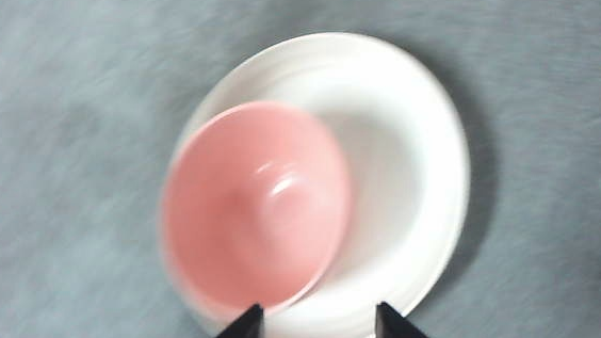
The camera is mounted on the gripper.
### For a robot that picked up the white plate near (390, 114), which way would it carry it to reach the bowl near (258, 192), left or right in the frame?
Left

### For reaching the white plate near (390, 114), does the bowl near (258, 192) go up or down in the picture?
Up

